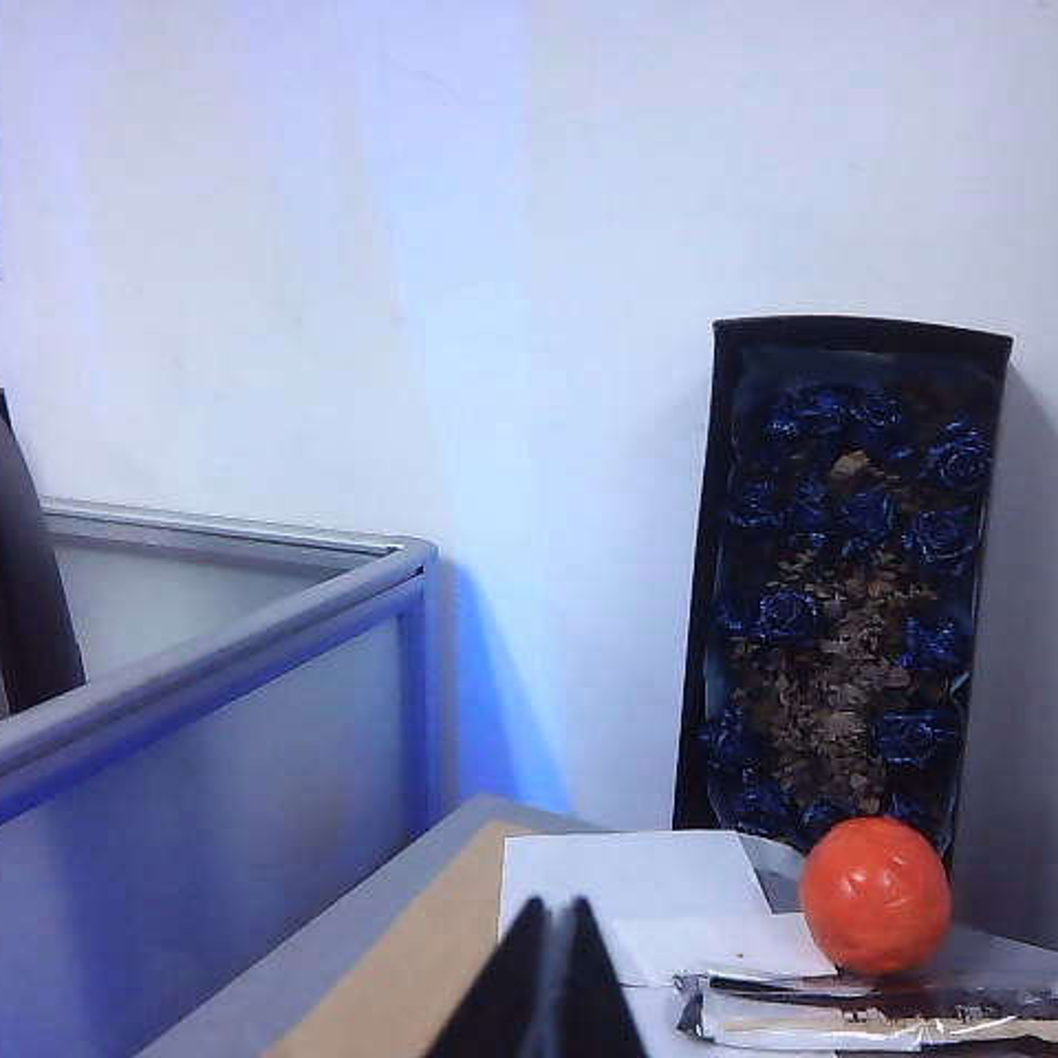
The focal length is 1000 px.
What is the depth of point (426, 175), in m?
0.91
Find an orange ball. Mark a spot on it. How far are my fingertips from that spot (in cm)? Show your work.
Where the fingertips would meet: at (556, 915), depth ≈ 9.6 cm
Orange ball: at (878, 893), depth ≈ 49.5 cm
Forward = object depth - fingertip depth = 49.5 - 9.6 = 39.9 cm
Right of the fingertips ≈ 12.1 cm
Down from the fingertips ≈ 14.4 cm
Total distance = √(forward² + right² + down²) = √(39.9² + 12.1² + 14.4²) = 44.1 cm
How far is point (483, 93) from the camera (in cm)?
87.2
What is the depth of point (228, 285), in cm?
100.0
